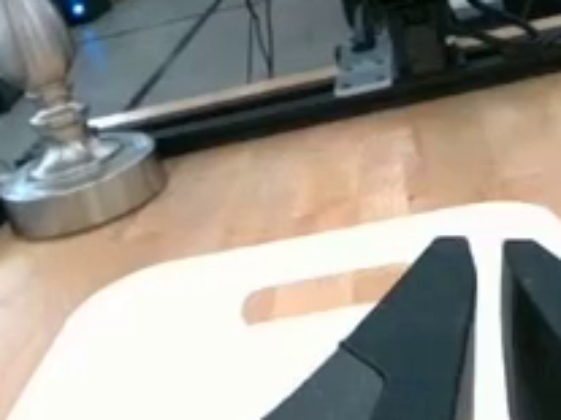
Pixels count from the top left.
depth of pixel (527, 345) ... 9 cm
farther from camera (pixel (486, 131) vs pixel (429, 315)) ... pixel (486, 131)
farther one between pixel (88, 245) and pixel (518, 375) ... pixel (88, 245)
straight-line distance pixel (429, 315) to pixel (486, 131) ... 58 cm
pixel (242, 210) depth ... 64 cm
